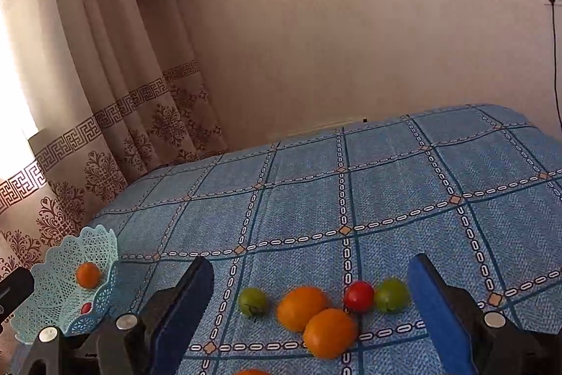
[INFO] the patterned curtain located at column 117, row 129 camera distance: 0.629 metres
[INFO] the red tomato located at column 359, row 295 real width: 0.025 metres
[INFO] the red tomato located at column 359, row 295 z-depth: 0.230 metres
